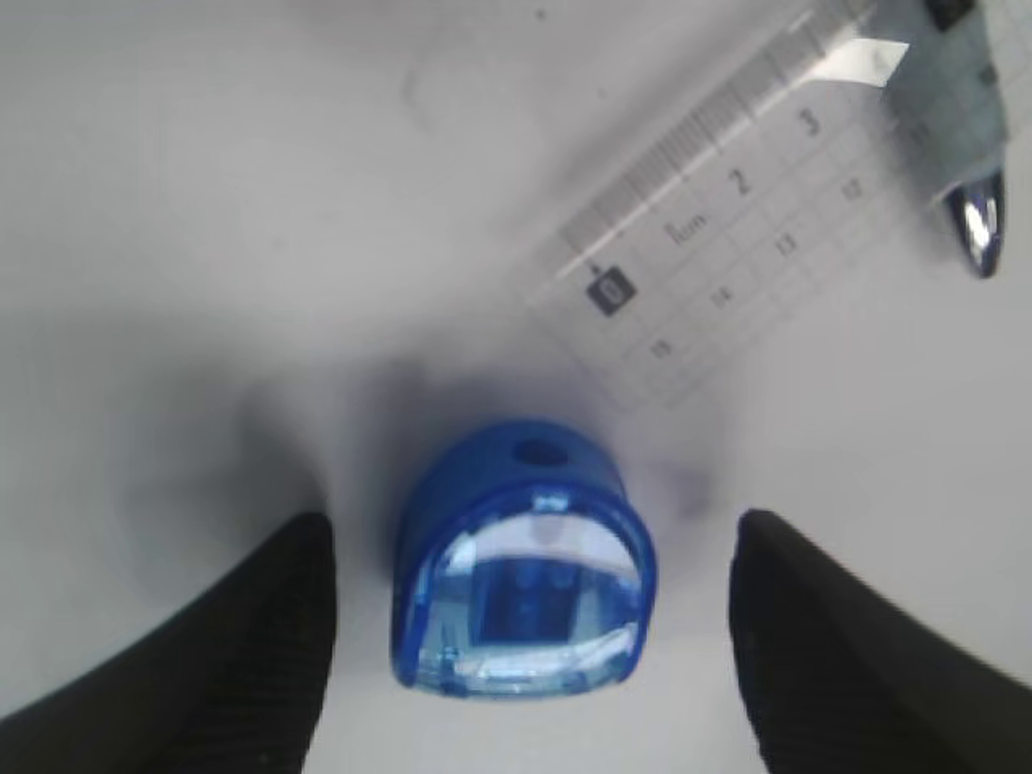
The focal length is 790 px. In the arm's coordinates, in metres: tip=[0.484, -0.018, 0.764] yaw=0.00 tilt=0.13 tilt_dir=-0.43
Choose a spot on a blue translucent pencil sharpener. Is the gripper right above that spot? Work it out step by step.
Blue translucent pencil sharpener: at (524, 571)
Going straight down, the gripper lands at: (531, 570)
Gap right in the image ~ -0.002 m
Gap up in the image ~ 0.009 m
Image right, in the arm's axes = (cos(yaw), sin(yaw)) = (cos(0.00), sin(0.00)) = (1.000, 0.000)
Image up, in the arm's axes = (-sin(yaw), cos(yaw)) = (0.000, 1.000)
Move = gap right * image right + gap up * image up = -0.002 * (1.000, 0.000) + 0.009 * (0.000, 1.000) = (-0.002, 0.009) m
New position = tip + move = (0.484, -0.018) + (-0.002, 0.009) = (0.482, -0.009) m
Distance to move = sqrt((-0.002)**2 + 0.009**2) = 0.009 m
Lined up (within 0.02 m)? 0.009 < 0.02, so yes
